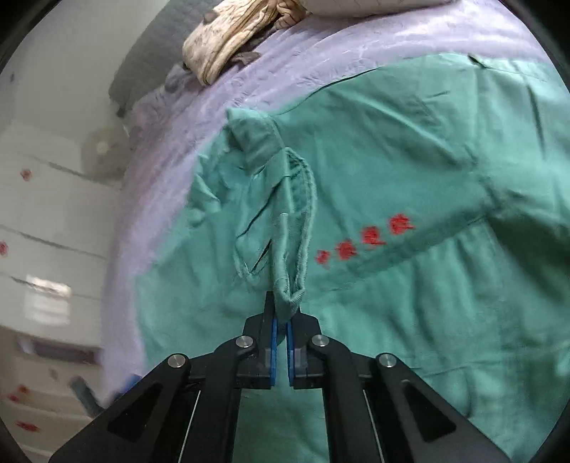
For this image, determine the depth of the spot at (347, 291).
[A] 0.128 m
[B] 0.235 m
[A] 0.128 m
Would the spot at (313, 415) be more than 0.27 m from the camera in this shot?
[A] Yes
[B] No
[B] No
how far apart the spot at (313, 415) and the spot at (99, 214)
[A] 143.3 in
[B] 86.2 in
[B] 86.2 in
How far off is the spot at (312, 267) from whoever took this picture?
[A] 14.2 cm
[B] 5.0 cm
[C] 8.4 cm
[A] 14.2 cm
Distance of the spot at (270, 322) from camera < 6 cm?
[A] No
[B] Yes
[A] No
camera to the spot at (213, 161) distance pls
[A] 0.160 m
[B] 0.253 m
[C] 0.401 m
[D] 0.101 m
[B] 0.253 m
